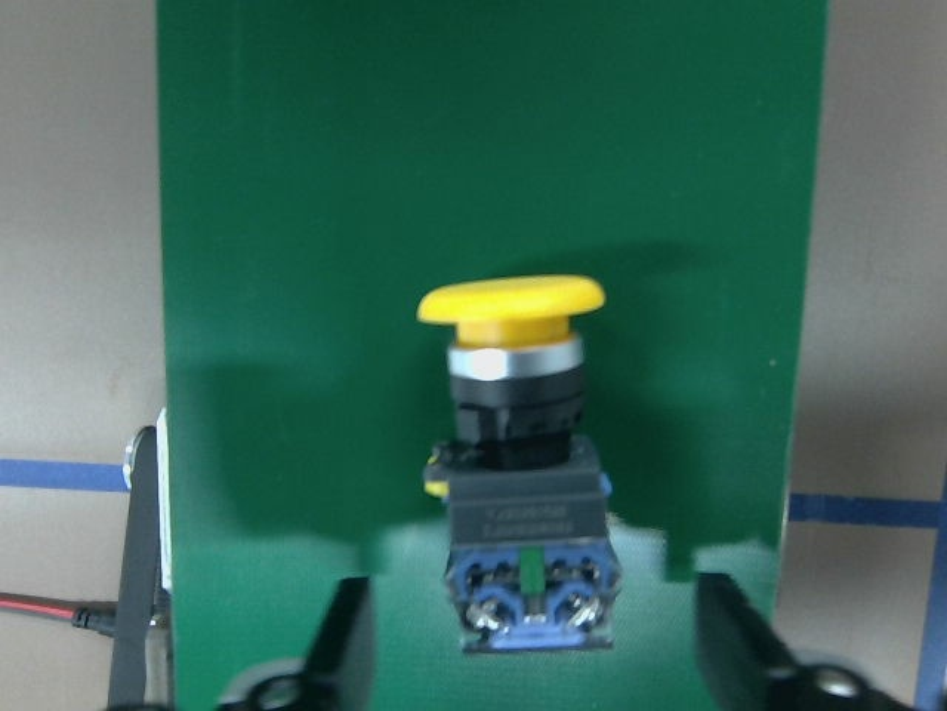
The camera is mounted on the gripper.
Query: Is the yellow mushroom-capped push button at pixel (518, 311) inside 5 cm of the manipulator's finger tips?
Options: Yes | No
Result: No
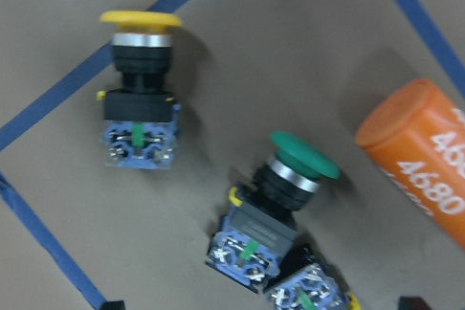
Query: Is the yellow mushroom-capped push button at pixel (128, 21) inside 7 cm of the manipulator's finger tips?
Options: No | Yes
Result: No
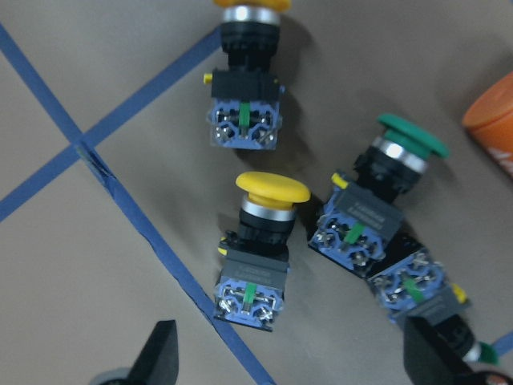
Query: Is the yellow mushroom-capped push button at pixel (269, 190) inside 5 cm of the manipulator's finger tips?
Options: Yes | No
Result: No
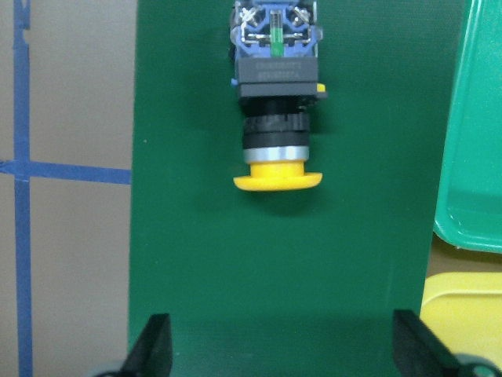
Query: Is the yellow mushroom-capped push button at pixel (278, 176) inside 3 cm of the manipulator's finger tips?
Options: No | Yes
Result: No
